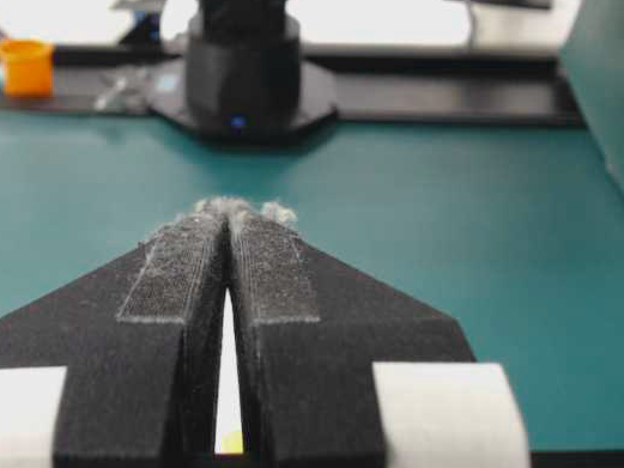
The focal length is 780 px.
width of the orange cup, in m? approx. 0.054 m
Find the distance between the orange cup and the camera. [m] approx. 0.884 m
